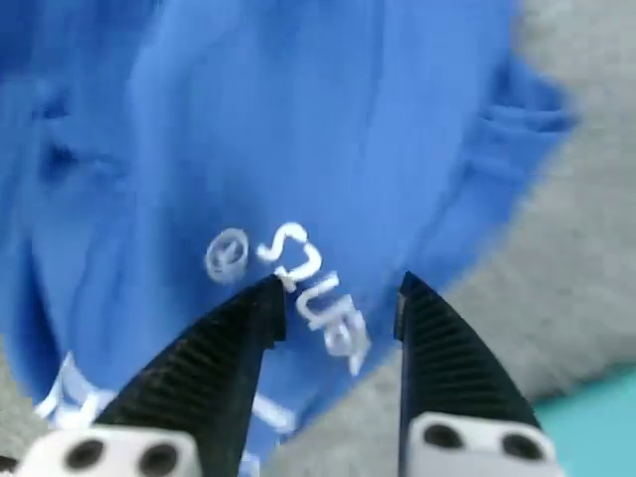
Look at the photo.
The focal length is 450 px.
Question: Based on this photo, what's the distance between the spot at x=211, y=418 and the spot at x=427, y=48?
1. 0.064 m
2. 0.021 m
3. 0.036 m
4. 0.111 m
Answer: 4. 0.111 m

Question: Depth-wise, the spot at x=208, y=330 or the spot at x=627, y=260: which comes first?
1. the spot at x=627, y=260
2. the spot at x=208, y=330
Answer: 2. the spot at x=208, y=330

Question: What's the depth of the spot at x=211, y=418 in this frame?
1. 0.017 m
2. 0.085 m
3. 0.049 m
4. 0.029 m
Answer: 2. 0.085 m

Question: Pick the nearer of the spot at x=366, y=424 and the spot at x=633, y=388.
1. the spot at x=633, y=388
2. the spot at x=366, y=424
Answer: 1. the spot at x=633, y=388

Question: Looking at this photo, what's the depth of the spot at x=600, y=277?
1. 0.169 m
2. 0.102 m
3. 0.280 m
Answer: 1. 0.169 m

